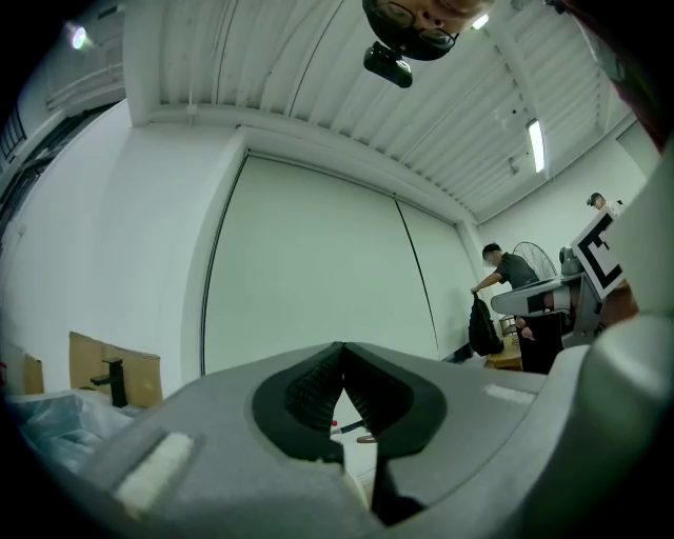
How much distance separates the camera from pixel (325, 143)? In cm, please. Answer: 128.8 centimetres or so.
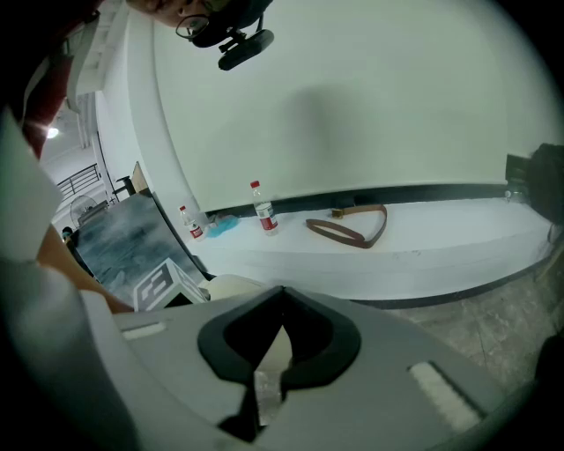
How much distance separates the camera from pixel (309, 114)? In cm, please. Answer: 36.8 centimetres or so.
